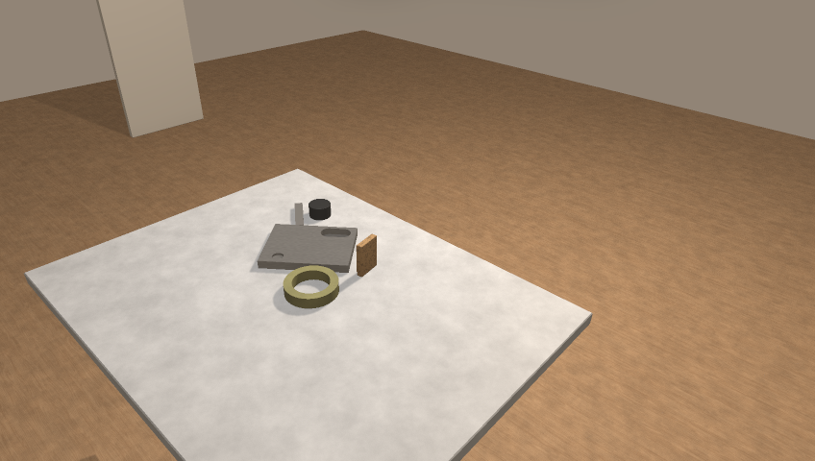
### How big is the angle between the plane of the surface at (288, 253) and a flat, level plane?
roughly 1°

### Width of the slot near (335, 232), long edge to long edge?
roughly 3.6 cm

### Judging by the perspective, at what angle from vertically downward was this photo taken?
roughly 58°

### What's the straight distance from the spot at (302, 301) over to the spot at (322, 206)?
roughly 34.1 cm

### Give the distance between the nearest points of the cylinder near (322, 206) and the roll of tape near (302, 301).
roughly 22.2 cm

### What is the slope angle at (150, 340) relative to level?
roughly 0°

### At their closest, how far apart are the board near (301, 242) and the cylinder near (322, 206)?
roughly 5.5 cm

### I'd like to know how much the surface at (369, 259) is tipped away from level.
roughly 90°

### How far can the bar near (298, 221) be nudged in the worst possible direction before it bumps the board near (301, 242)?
roughly 0.7 cm

